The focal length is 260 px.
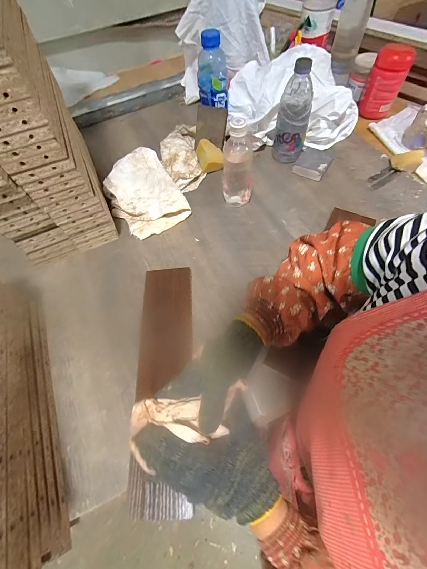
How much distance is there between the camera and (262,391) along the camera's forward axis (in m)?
0.39

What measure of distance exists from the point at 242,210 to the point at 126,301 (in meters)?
0.30

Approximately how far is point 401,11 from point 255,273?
1.69 m

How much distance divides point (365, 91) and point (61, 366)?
3.177 feet

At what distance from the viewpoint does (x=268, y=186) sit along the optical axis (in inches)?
23.77

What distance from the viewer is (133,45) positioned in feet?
2.63

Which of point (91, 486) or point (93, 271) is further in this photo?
point (93, 271)

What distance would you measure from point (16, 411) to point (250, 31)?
89.0 centimetres

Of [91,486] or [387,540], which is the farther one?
[91,486]

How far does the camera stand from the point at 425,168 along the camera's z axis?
1.975ft

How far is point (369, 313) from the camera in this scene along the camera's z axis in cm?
26.2

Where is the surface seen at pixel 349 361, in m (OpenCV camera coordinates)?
(0.133, 0.076, 0.253)

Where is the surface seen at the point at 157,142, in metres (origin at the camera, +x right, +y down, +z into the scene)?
(-0.153, -0.390, 0.711)

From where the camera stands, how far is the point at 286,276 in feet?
1.10

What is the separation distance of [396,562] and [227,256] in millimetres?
429

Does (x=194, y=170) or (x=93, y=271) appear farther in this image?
(x=194, y=170)

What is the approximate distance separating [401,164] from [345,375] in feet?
1.92

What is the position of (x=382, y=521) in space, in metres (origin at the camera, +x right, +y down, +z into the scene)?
(0.122, 0.171, 0.187)

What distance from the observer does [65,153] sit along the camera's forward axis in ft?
1.21

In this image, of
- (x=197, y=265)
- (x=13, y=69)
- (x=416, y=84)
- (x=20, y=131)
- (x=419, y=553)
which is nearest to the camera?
(x=419, y=553)

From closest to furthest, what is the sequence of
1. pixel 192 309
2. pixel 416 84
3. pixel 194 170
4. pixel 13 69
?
pixel 13 69 → pixel 192 309 → pixel 194 170 → pixel 416 84

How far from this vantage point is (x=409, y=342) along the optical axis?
21.3cm

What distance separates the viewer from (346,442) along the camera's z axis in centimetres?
22.5
